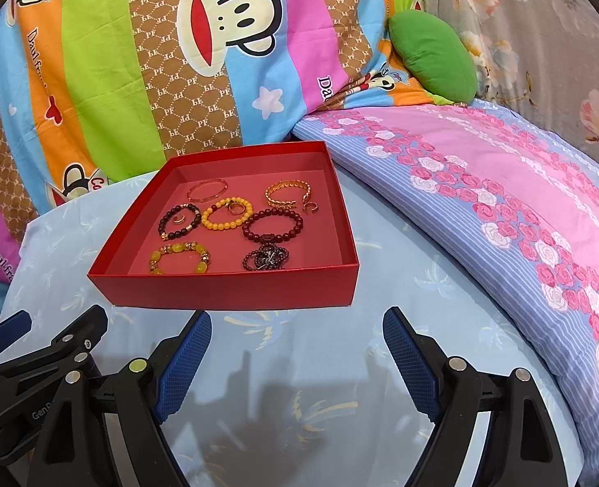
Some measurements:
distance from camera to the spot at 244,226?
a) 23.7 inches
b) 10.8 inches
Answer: b) 10.8 inches
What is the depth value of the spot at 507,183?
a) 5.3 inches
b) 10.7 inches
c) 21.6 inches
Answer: b) 10.7 inches
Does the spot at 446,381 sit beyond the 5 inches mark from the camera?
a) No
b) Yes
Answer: a) No
